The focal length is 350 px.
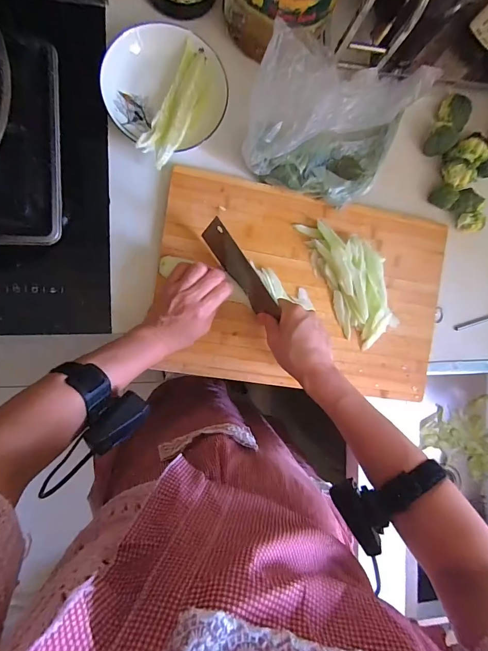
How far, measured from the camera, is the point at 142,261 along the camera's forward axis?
0.525 metres

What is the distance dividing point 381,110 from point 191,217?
1.064 feet

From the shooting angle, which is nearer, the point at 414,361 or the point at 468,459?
the point at 414,361

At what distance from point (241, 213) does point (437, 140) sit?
351mm

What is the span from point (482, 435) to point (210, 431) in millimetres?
761

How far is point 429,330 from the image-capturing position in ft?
1.940

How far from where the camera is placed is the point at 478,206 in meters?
0.578

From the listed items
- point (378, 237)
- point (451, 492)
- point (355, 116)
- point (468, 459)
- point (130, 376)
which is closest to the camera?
point (451, 492)

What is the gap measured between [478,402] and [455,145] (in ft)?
1.958

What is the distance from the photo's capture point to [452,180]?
22.51 inches

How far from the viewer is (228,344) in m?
0.534

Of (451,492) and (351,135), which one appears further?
(351,135)

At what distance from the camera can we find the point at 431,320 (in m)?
0.593

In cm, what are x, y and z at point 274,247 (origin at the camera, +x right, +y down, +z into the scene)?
(4.8, -12.2, 54.3)

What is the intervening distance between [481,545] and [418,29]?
0.647 meters

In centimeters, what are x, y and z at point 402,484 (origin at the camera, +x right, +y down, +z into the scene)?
(15.8, 15.9, 34.7)

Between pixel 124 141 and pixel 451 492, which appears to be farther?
pixel 124 141

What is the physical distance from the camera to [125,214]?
51.5 centimetres

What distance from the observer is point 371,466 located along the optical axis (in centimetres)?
36.4

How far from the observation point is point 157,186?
517 millimetres

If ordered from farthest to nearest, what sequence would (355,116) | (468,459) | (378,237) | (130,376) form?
(468,459) → (378,237) → (355,116) → (130,376)

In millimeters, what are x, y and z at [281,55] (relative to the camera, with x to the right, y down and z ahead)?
(49, -350, 452)

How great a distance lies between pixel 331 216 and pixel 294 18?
256 mm
